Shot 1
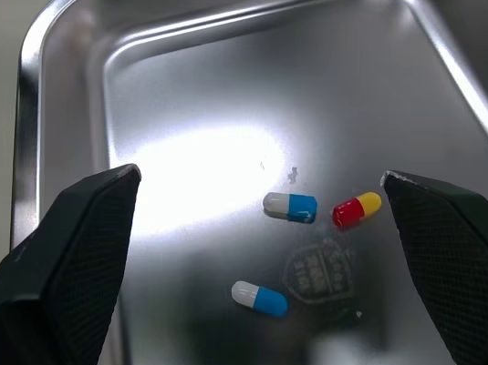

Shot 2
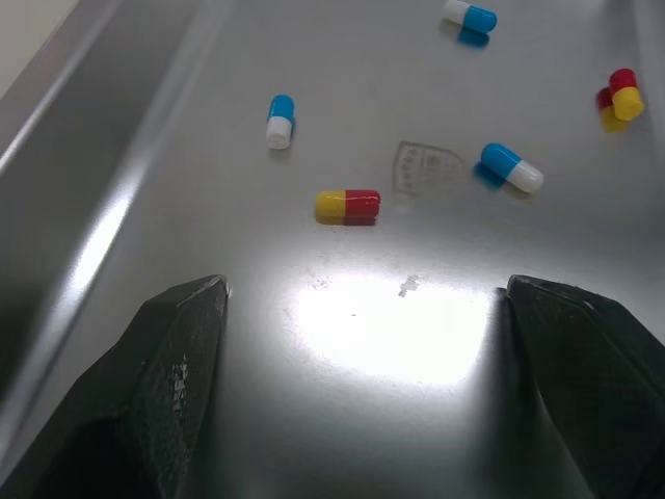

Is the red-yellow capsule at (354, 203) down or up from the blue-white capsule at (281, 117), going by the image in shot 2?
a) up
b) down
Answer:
b)
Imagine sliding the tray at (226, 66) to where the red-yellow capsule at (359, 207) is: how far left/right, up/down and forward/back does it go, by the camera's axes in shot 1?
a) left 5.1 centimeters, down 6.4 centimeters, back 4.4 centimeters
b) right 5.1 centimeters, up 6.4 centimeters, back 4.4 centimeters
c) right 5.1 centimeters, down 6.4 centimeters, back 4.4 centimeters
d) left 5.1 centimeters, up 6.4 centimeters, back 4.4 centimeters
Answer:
c)
